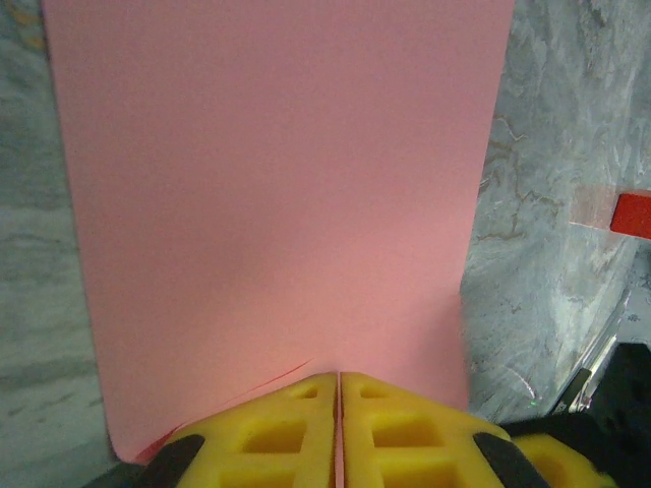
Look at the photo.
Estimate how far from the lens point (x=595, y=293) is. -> About 34.0 centimeters from the camera.
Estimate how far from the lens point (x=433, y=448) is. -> About 5.9 centimeters from the camera.
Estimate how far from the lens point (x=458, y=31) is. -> About 9.2 centimeters from the camera.
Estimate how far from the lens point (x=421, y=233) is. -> About 10.5 centimeters from the camera.
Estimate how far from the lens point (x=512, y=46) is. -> About 11.1 centimeters from the camera.
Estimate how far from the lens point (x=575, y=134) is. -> About 17.5 centimeters from the camera.
